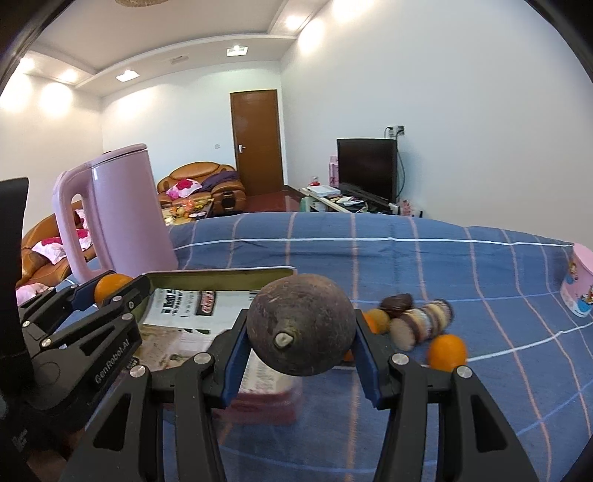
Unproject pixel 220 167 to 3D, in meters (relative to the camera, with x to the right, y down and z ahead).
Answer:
(-1.303, -1.472, 3.455)

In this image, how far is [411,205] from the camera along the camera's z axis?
56.09 inches

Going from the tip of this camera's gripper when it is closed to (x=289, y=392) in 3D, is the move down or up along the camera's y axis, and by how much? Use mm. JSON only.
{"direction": "down", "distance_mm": 44}

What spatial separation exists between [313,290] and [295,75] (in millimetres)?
3880

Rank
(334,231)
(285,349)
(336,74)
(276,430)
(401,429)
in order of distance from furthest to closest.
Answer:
(336,74) → (334,231) → (276,430) → (285,349) → (401,429)

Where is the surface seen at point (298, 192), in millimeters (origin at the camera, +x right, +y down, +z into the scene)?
(3, -1043, 3667)

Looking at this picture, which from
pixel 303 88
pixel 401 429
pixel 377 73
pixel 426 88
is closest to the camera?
pixel 401 429

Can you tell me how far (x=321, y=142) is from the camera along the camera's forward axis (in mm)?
2554

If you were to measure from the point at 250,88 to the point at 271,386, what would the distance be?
4538mm

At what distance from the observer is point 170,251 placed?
1.096 ft

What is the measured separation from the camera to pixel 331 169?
7.294 ft

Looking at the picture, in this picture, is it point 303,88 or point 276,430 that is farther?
point 303,88

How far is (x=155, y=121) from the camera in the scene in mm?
2935

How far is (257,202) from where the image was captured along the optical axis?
3725 mm

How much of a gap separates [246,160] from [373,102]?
2875 millimetres

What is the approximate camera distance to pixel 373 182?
1589 millimetres

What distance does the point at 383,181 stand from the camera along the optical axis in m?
1.47

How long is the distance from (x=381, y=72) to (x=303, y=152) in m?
1.98

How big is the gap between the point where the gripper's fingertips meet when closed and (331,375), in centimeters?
8.1

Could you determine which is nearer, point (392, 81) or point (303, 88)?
point (392, 81)

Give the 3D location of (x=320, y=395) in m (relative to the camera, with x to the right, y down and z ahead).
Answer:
(0.017, 0.110, 0.155)

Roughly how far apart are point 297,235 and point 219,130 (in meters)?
4.08

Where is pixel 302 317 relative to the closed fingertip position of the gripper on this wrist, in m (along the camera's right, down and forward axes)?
(0.000, -0.013, -0.046)

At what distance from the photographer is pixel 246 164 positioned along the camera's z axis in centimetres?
387.5

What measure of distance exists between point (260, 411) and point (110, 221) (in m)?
0.29

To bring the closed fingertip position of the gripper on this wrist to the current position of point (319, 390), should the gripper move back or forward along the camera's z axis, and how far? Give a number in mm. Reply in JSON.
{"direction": "forward", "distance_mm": 29}

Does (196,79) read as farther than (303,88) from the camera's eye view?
Yes
